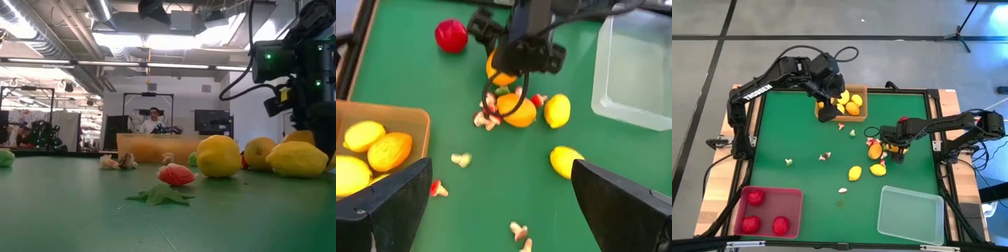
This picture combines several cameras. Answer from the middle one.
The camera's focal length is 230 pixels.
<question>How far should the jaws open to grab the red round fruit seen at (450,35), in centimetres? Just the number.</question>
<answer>6.8</answer>
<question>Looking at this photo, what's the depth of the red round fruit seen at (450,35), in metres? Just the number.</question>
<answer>0.457</answer>
